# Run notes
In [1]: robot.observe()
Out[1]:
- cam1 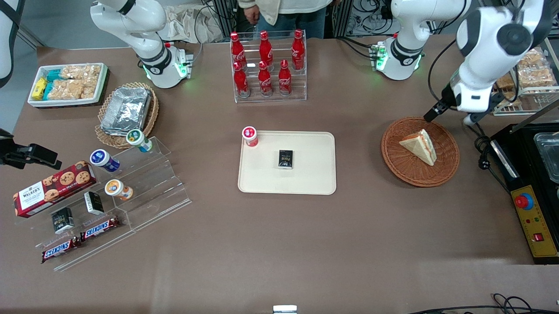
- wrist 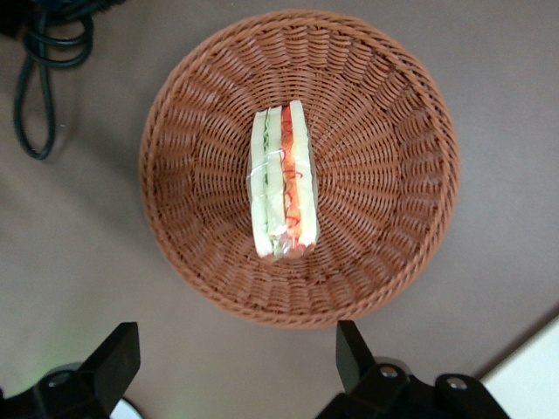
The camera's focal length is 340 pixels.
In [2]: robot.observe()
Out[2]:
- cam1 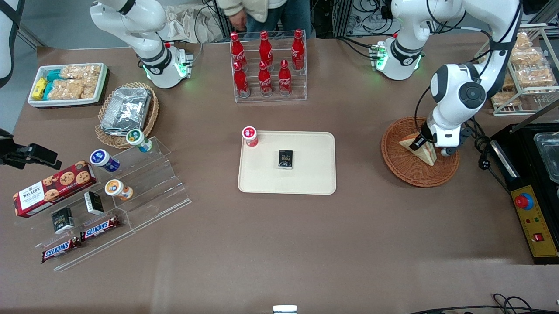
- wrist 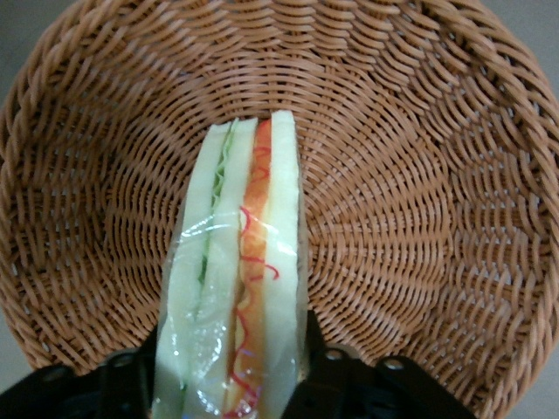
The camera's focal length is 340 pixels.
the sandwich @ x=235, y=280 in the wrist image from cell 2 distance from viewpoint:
128 mm
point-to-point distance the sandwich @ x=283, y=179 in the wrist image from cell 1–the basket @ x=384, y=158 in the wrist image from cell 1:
124 mm
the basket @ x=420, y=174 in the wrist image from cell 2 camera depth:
193 mm
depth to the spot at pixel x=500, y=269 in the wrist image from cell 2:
177 mm
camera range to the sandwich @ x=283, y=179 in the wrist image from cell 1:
273 mm
